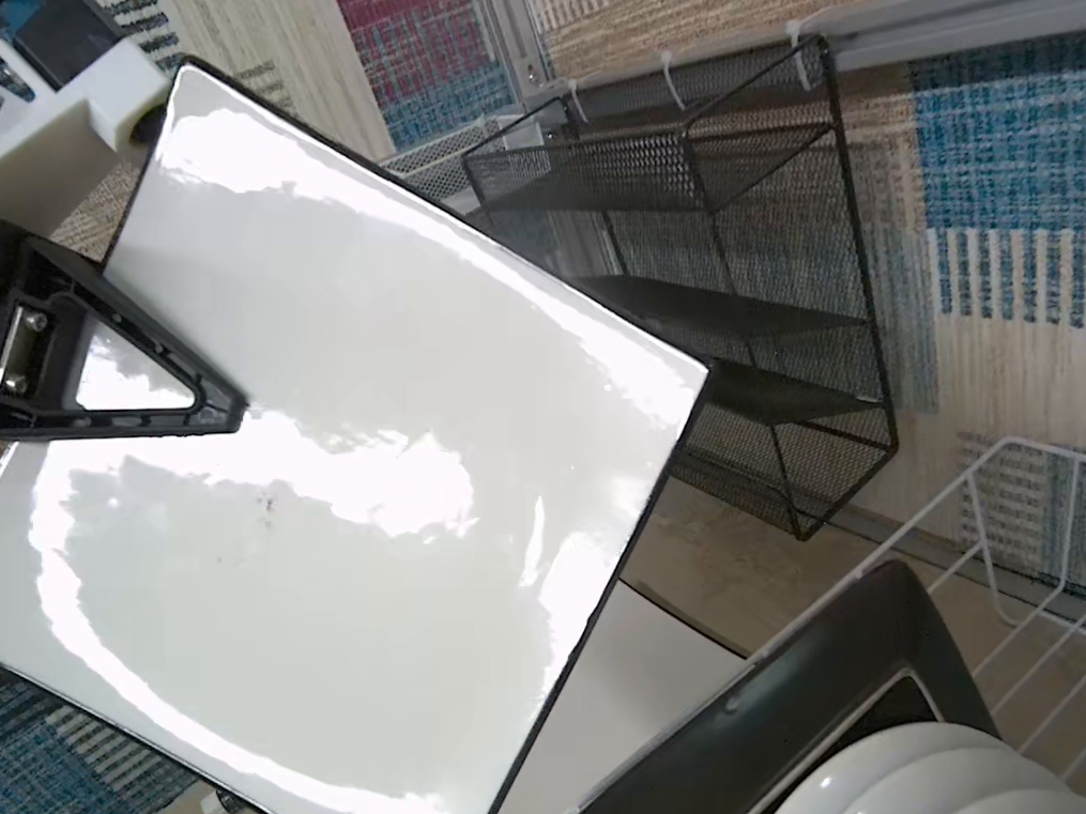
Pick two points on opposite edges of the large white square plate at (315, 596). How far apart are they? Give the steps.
True span ≈ 21.3 cm
Edges: (160, 749), (466, 225)
Span in pixels = √((466 − 160)² + (749 − 225)²) = 607 px
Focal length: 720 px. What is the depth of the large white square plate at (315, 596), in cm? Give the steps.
Depth = focal length × true span ÷ span in pixels = 720 × 21.3 ÷ 607 = 25.3 cm
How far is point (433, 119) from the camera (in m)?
0.734
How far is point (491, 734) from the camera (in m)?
0.269
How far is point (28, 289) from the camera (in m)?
0.241
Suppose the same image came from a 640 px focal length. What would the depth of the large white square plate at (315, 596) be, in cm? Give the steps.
Depth = focal length × true span ÷ span in pixels = 640 × 21.3 ÷ 607 = 22.5 cm
